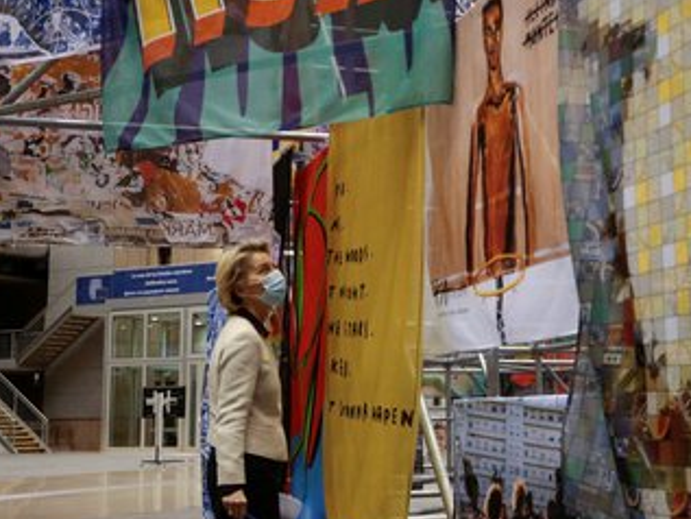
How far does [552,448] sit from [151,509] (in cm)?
956

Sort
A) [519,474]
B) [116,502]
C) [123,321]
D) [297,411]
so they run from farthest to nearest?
1. [123,321]
2. [116,502]
3. [297,411]
4. [519,474]

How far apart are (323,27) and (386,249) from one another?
82cm

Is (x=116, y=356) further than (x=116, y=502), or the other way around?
(x=116, y=356)

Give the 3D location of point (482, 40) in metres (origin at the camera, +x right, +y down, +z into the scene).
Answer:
(0.40, -0.64, 2.78)

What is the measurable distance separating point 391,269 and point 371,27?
849 millimetres

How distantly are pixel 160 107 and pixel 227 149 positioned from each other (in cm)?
458

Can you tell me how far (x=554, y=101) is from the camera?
2.42 m

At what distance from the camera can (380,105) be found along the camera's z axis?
114 inches

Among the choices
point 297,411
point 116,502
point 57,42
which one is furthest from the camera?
point 116,502

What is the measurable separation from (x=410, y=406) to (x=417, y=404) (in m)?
0.03

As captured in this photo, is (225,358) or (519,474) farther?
(225,358)

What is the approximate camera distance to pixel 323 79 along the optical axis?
2961 millimetres

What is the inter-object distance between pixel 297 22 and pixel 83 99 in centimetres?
203

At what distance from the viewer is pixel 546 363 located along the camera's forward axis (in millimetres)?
5681

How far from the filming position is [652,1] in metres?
1.76

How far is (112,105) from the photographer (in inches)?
140

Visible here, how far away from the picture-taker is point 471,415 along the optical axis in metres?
2.77

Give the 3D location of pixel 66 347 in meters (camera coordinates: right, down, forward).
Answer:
(-9.25, 2.94, 31.83)

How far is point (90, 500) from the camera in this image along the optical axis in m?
12.4

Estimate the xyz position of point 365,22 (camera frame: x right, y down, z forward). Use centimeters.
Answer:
(6, -73, 293)

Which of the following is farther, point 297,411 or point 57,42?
point 57,42

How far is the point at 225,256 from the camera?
3650 millimetres
